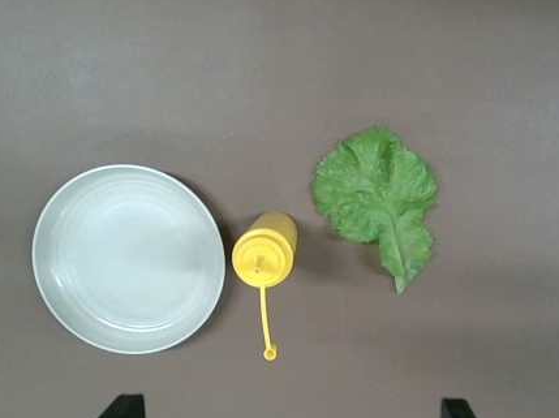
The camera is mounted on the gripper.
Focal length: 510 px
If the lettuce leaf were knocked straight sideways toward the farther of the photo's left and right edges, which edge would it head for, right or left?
left

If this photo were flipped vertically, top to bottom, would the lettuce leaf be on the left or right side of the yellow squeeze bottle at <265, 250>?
right

